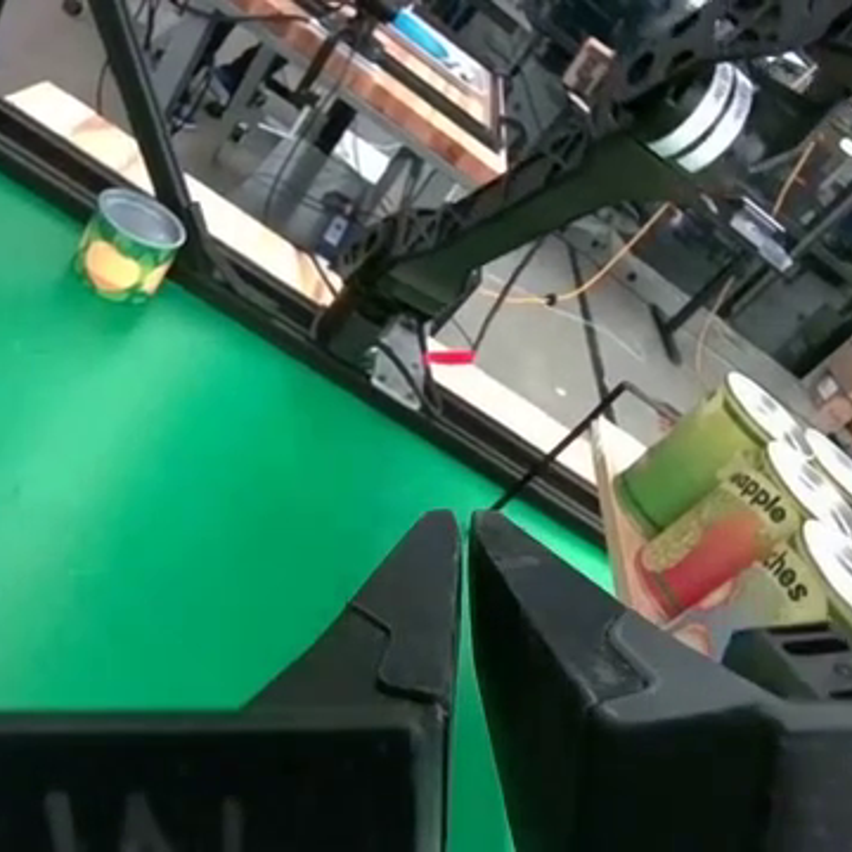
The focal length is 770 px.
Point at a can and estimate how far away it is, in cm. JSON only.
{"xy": [133, 244], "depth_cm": 54.0}
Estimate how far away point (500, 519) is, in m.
0.10
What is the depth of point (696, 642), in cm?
36.3
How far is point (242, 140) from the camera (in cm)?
245.9
